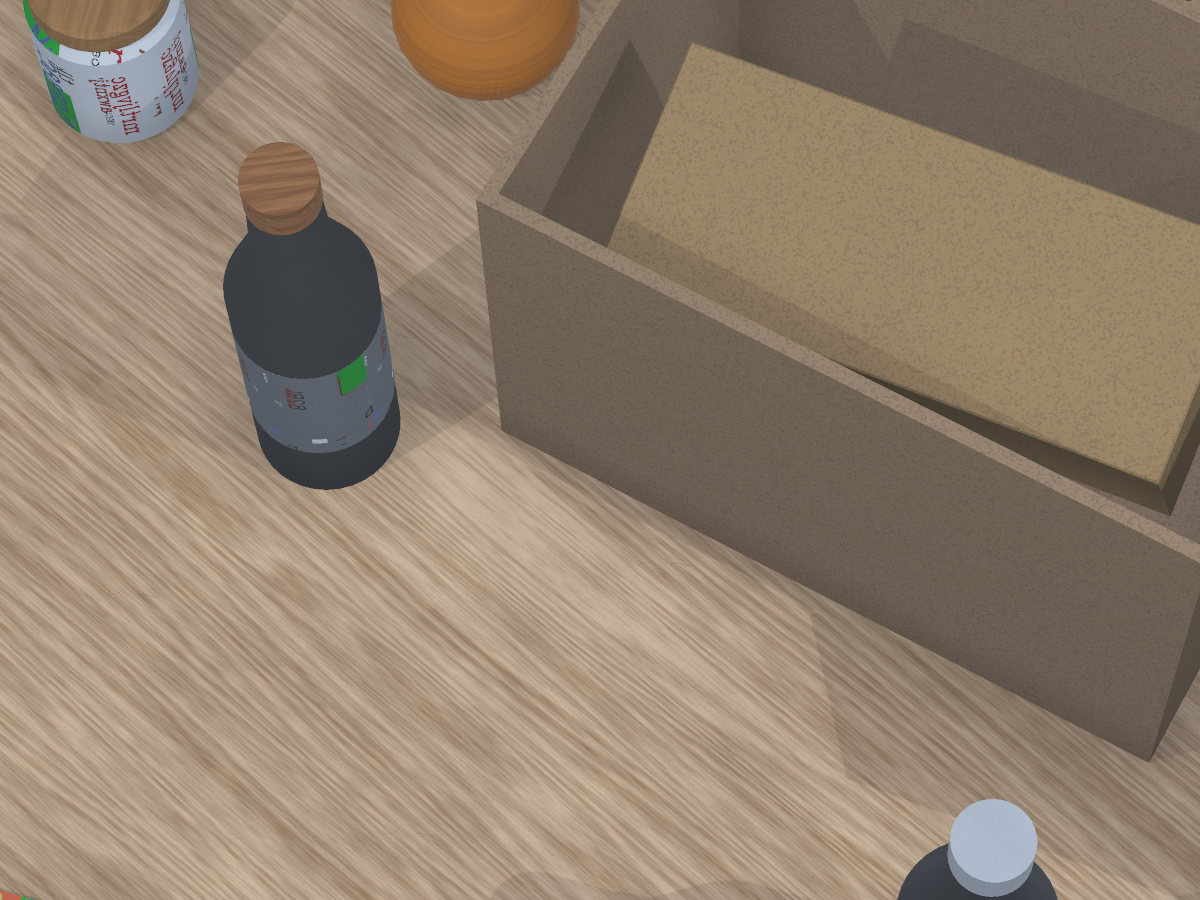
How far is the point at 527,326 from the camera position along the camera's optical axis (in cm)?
169.3

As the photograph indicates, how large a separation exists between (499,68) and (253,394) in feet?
0.61

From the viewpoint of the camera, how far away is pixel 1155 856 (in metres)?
1.74

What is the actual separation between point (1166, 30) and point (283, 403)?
1.230ft

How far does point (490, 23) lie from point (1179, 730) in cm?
40.6

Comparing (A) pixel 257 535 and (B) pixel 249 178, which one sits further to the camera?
(A) pixel 257 535

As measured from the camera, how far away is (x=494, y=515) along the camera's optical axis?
1797 mm

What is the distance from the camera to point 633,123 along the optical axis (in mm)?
1746

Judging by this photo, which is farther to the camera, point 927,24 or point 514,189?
point 927,24

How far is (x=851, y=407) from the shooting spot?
5.223ft

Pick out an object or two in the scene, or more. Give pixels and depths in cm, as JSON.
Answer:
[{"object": "box", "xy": [932, 270], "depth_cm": 161.1}]

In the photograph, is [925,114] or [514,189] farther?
[925,114]

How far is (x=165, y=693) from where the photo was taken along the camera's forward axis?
5.809ft

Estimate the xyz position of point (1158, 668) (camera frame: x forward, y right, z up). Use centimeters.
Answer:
(165.6, 21.2, -8.3)

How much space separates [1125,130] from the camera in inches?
68.28

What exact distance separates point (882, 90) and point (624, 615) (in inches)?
9.66

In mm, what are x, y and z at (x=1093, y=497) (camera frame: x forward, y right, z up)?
(1558, 176, -17)

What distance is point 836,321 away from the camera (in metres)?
1.61
